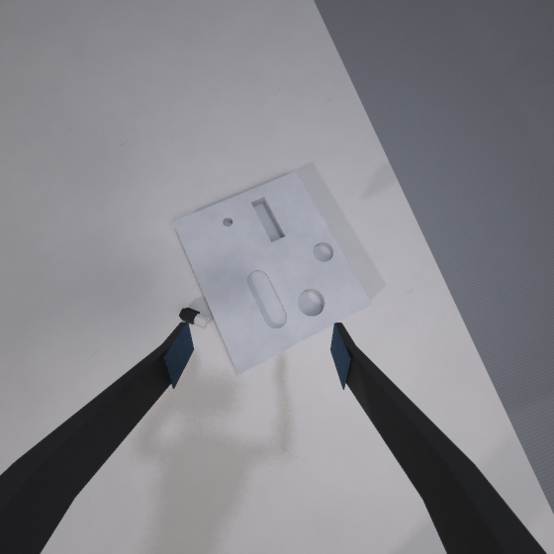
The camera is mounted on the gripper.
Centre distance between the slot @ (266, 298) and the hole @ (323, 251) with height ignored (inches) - 3.7 inches
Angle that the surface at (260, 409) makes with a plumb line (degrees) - 90 deg
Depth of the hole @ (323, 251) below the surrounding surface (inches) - 0.3 inches
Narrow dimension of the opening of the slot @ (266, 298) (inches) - 1.1 inches
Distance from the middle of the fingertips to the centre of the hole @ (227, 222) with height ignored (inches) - 5.7 inches
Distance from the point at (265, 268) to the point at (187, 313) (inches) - 4.3 inches
